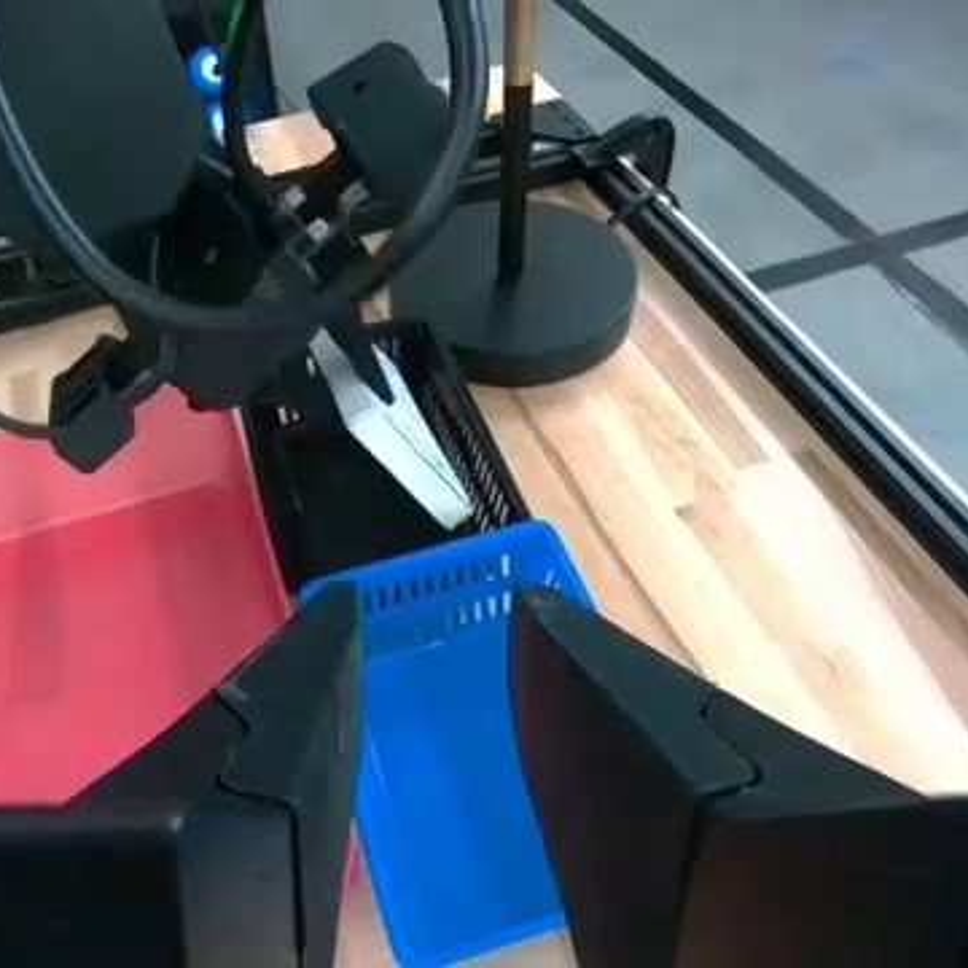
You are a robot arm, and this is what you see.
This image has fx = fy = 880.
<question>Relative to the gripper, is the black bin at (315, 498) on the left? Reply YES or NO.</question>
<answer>YES</answer>
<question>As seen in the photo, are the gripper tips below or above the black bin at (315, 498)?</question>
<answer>below</answer>
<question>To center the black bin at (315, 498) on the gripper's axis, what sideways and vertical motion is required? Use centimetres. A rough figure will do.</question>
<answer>4 left / 10 down</answer>
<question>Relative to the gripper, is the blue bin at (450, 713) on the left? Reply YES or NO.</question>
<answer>NO</answer>
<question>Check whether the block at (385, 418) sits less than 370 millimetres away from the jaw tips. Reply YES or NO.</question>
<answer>YES</answer>
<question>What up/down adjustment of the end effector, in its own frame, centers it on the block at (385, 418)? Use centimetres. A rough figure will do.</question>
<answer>5 down</answer>
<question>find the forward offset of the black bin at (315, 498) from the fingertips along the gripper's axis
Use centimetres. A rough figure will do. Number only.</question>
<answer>30</answer>
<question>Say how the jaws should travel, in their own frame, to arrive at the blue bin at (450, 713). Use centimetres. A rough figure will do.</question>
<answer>3 right / 17 down / 23 forward</answer>
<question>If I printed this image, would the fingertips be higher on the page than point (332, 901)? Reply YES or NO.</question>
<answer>YES</answer>
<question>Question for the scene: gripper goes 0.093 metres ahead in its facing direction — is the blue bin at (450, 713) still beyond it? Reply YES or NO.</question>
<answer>YES</answer>
